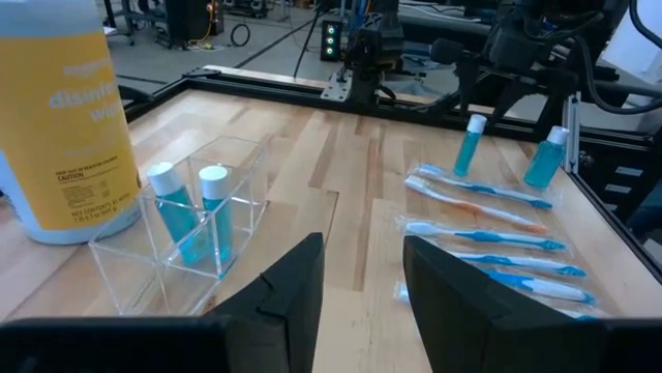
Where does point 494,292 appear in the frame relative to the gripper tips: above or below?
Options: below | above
below

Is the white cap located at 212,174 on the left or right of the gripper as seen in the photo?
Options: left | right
left

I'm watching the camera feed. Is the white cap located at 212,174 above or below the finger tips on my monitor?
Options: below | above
above

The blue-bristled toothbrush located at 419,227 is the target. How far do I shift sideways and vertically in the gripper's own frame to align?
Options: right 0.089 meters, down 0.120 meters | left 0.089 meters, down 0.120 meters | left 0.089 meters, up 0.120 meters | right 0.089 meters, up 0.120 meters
right 0.089 meters, down 0.120 meters

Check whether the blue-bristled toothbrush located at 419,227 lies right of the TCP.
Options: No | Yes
Yes

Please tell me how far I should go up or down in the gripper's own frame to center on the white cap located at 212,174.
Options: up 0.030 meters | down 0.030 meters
down 0.030 meters

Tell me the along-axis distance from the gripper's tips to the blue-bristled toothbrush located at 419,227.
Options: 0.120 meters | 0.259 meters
0.259 meters

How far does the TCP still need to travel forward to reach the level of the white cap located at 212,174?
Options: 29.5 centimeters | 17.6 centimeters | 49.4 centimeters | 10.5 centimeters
17.6 centimeters

